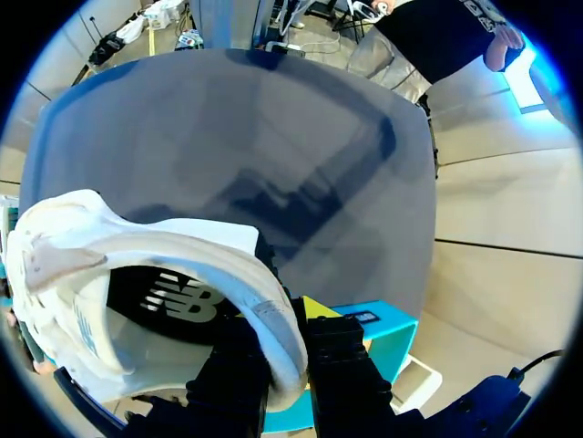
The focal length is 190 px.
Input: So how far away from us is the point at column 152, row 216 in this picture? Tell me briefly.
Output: About 0.32 meters.
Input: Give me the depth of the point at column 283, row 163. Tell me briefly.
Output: Around 0.38 meters.
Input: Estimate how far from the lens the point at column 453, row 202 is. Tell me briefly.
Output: Roughly 1.12 meters.
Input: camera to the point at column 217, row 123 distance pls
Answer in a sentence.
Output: I'd estimate 0.34 meters.
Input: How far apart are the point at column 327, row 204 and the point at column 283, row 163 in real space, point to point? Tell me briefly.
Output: Estimated: 0.13 meters.
